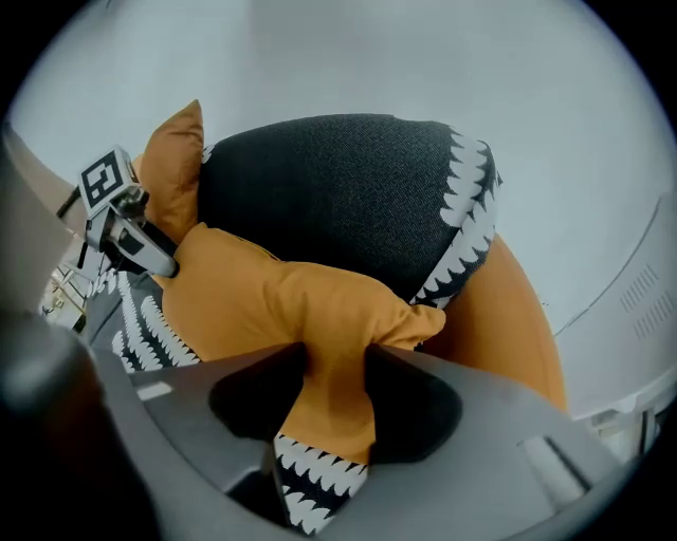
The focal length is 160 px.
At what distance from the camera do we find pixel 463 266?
0.143 m

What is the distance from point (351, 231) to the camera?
7.68 inches

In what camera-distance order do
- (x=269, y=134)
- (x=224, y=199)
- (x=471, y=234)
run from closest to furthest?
(x=471, y=234), (x=269, y=134), (x=224, y=199)

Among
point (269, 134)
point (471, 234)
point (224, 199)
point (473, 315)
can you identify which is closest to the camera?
point (473, 315)

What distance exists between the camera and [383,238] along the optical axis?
18.6 centimetres

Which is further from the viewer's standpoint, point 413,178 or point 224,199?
point 224,199

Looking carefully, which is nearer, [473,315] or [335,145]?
[473,315]

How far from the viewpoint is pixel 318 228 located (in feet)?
0.682

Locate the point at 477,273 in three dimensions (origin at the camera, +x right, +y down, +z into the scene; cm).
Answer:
(14.3, 0.5, 13.3)

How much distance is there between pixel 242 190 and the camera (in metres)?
0.226

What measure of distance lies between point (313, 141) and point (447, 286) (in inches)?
9.40

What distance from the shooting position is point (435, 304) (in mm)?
170

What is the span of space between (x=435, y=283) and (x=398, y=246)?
62mm

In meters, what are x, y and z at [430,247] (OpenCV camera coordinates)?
(0.107, -0.024, 0.170)

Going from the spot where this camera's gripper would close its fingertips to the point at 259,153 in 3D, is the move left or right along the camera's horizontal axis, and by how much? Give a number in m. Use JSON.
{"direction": "left", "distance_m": 0.113}

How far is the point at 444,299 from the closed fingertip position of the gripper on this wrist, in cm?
13.9

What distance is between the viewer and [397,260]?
0.189 m

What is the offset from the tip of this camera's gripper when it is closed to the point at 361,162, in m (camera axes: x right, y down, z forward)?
(0.033, -0.174, 0.055)

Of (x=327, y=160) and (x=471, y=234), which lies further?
(x=327, y=160)

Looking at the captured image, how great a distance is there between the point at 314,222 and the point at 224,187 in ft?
0.645

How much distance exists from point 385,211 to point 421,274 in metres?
0.087

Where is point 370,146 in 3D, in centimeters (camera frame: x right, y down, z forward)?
(3.7, -13.7, 15.2)

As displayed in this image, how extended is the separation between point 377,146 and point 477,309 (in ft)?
0.638

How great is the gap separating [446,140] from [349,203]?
132 mm

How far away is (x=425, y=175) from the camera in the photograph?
5.65 inches

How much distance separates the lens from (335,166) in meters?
0.172
